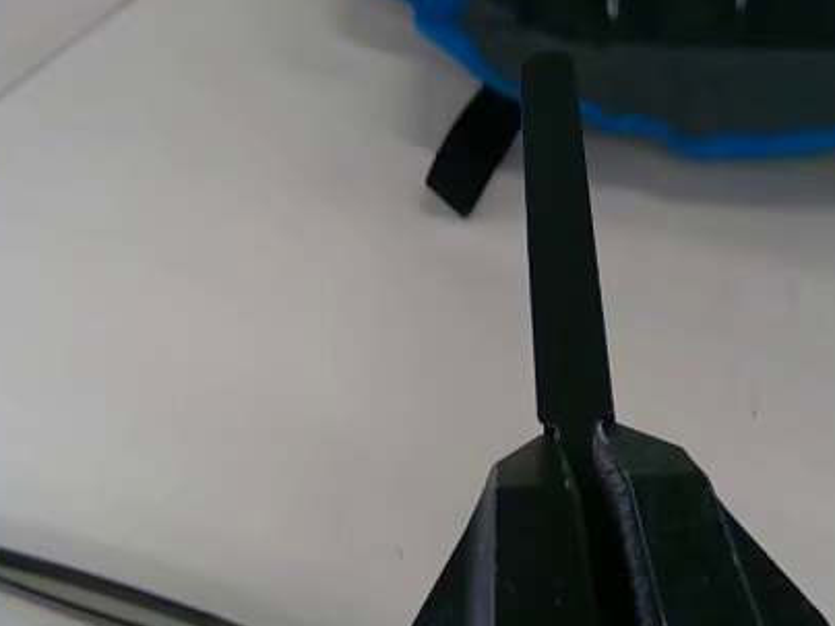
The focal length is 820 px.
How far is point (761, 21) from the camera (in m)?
0.227
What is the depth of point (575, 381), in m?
0.100
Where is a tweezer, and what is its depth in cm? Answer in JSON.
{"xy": [160, 620], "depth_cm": 14.5}
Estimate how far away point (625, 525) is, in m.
0.073
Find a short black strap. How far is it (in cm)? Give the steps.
Position in the image: (486, 129)
Edge pixels: (449, 135), (499, 164)
Size in the image = √((499 - 449)² + (164 - 135)²) = 58 px
True size ≈ 1.5 cm
Depth = focal length × true size / size in the image = 820 × 1.5 / 58 = 21.2 cm
